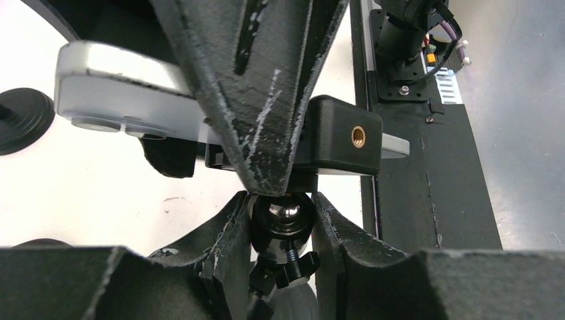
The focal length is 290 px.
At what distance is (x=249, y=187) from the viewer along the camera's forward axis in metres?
0.085

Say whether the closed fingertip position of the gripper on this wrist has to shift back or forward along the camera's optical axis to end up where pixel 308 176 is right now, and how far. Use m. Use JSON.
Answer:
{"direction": "back", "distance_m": 0.023}

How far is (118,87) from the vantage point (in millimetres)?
68

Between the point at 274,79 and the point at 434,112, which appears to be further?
the point at 434,112

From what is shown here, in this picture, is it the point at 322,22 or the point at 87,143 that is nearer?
the point at 322,22

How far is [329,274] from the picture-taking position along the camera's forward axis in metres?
0.092

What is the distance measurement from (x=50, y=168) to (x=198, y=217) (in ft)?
0.733

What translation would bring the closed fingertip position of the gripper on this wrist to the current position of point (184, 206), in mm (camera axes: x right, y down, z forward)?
(-122, 35, 199)

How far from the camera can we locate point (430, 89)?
40.8 centimetres

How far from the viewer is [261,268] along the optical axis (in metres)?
0.132

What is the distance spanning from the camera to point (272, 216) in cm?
12.2

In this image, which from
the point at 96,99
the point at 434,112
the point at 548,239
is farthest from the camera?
the point at 434,112

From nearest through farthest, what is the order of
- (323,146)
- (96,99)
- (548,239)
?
(96,99) < (323,146) < (548,239)

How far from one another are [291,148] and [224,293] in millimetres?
44

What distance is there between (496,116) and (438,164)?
119 millimetres

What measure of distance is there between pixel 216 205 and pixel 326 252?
0.878 feet

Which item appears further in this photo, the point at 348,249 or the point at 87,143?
the point at 87,143

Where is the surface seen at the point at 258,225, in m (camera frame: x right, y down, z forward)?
(-0.012, 0.027, 0.123)

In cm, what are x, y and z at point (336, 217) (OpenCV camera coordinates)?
(1.8, 2.0, 10.7)

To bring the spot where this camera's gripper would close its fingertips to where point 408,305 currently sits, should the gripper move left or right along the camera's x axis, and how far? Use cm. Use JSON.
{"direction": "right", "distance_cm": 1.9}

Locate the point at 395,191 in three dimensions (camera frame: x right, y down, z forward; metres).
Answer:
(0.130, 0.035, 0.344)

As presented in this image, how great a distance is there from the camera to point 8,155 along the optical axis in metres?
0.395

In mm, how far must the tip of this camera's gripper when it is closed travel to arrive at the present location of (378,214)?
218

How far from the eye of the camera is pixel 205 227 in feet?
0.316

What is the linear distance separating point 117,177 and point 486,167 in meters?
0.466

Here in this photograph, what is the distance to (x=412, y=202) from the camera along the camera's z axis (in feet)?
1.107

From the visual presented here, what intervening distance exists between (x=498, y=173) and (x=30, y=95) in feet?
2.155
